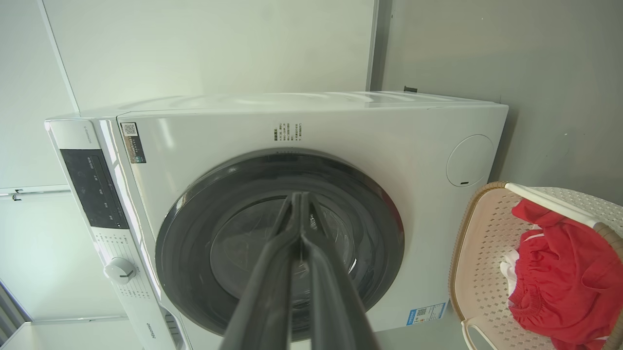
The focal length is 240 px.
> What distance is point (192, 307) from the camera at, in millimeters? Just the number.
491
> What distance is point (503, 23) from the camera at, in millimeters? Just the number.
463
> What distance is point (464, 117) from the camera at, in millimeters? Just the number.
434
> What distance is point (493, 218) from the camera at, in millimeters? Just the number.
417
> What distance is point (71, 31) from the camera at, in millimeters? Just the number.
746
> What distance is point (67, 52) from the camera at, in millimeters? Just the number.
769
